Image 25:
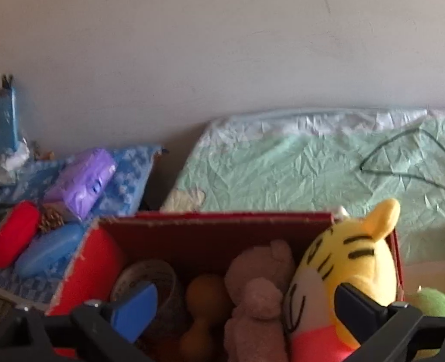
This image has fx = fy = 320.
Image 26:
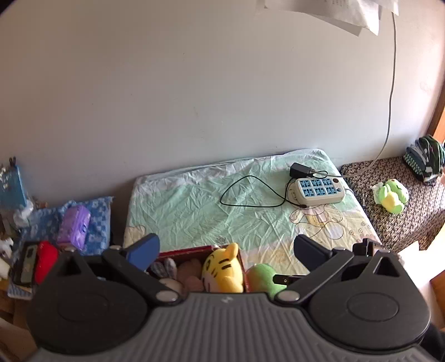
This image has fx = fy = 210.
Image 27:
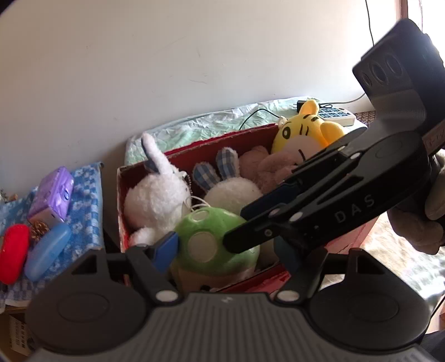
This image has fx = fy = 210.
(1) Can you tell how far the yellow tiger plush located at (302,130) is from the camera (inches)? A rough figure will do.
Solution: 10 inches
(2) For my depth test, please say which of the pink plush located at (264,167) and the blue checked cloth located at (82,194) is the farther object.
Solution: the blue checked cloth
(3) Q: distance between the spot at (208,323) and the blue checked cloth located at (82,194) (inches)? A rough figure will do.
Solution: 20 inches
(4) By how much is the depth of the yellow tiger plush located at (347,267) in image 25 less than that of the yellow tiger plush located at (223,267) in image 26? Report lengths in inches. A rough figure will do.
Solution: 6 inches
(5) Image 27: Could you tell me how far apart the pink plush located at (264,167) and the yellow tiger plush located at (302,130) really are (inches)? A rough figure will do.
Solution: 3 inches
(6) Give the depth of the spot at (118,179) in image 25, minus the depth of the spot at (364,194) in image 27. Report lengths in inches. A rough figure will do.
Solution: 22 inches
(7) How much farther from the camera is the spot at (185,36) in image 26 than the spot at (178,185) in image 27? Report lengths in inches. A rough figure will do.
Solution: 10 inches
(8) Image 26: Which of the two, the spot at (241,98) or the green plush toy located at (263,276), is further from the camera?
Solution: the spot at (241,98)
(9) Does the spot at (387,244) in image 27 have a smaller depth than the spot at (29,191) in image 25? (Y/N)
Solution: Y
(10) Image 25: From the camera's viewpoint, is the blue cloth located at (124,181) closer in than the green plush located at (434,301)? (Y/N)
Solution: N
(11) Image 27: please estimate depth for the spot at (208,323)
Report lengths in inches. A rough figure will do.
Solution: 2 inches
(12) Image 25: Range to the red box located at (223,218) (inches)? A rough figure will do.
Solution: 11 inches
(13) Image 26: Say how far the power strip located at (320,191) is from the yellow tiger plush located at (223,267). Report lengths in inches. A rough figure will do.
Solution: 17 inches
